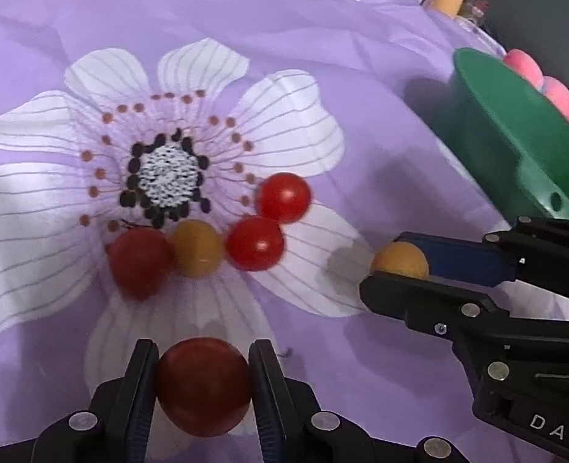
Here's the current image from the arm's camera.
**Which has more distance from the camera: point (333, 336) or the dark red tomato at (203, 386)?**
Point (333, 336)

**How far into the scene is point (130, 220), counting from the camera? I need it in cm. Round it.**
17 cm

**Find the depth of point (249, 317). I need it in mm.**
170 mm

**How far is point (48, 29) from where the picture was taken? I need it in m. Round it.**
0.23 m

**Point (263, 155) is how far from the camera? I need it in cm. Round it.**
21 cm

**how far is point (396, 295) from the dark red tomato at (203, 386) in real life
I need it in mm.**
79 mm

